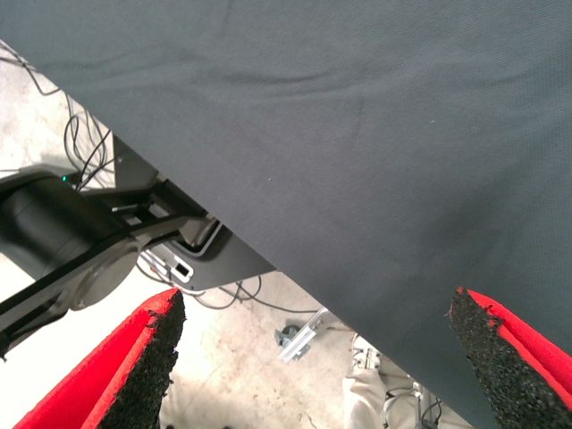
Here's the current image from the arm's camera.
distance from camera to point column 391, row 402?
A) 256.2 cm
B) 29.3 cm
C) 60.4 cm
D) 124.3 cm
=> D)
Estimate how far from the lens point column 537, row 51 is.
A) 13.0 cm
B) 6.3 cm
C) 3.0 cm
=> A)
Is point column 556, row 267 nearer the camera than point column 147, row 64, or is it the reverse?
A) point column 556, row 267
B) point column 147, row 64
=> A)
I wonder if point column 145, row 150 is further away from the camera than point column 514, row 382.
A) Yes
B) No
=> A)
